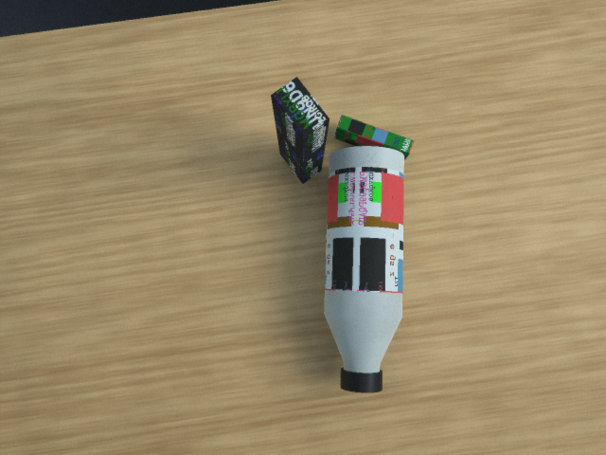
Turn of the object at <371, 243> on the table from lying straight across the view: 88 deg
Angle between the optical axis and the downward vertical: 7 deg
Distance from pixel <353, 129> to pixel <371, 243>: 9.6 cm
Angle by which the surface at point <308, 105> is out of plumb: 90 deg
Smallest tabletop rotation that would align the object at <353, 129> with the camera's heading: 71 deg
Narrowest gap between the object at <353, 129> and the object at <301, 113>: 2.5 cm
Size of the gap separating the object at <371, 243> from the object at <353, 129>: 0.5 cm
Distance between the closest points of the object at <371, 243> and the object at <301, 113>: 0.5 cm
